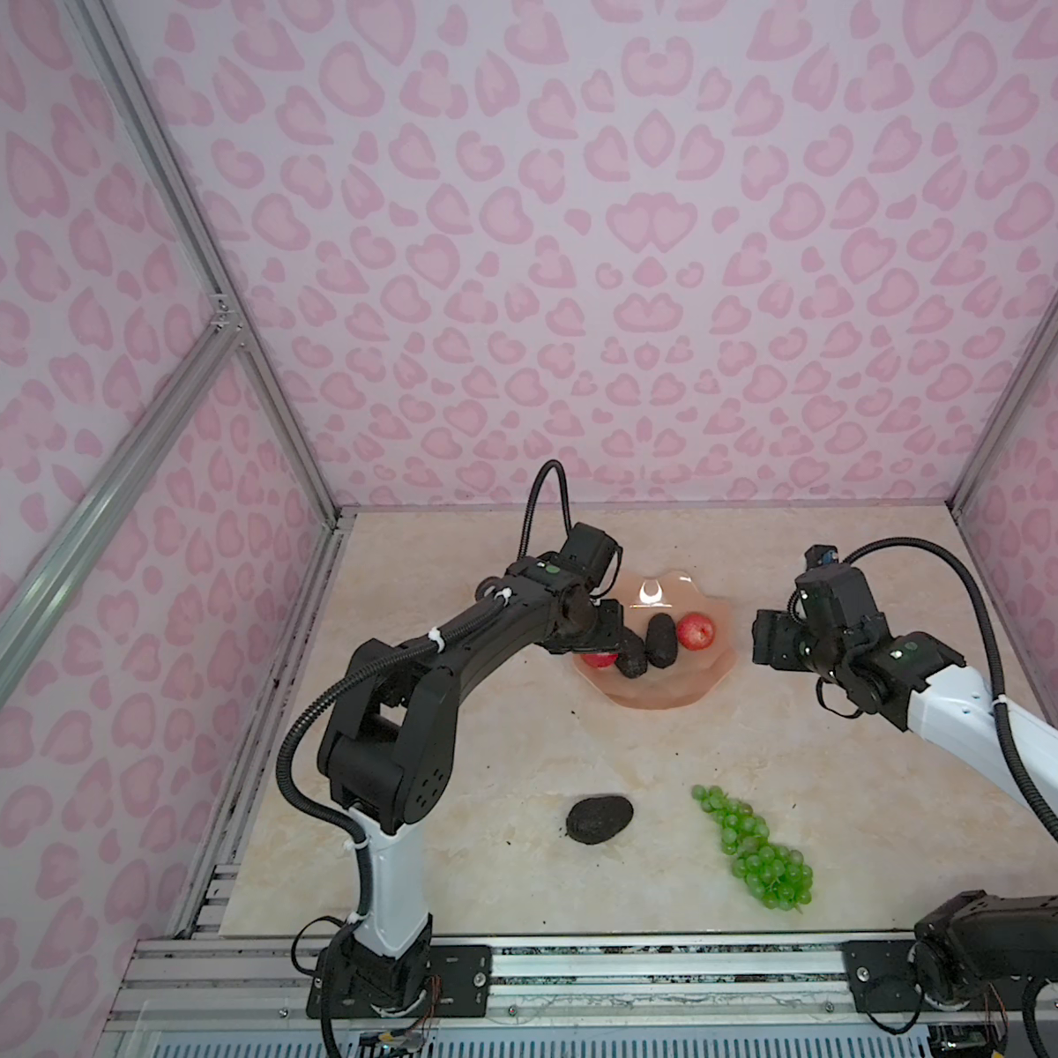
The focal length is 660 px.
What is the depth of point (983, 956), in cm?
60.8
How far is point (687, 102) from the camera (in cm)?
78.8
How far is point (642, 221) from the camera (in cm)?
89.0
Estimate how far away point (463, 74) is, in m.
0.77
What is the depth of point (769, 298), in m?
0.97
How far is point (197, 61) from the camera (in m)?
0.75
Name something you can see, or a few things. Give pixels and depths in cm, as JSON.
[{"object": "green grape bunch", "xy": [779, 875], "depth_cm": 78.6}]
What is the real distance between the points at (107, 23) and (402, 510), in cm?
74.0
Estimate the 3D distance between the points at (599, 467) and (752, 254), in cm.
44.2
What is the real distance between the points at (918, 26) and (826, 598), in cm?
64.9
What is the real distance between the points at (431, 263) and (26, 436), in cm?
51.8
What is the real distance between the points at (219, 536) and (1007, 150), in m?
1.17
